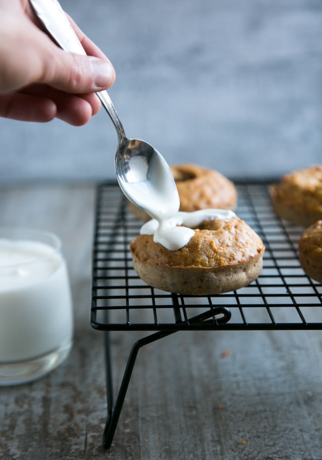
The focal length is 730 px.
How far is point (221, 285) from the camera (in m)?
0.411
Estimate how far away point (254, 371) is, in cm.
49.5
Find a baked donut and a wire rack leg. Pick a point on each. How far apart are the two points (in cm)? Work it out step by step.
Baked donut: at (202, 259), depth ≈ 40.8 cm
Wire rack leg: at (124, 382), depth ≈ 40.2 cm
Difference in the image plane ≈ 8.0 cm
Depth difference = 40.8 - 40.2 = 0.6 cm
Distance = sqrt(difference in the image plane^2 + depth difference^2) = sqrt(8.0^2 + 0.6^2) = 8.0 cm
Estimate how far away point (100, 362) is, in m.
0.508
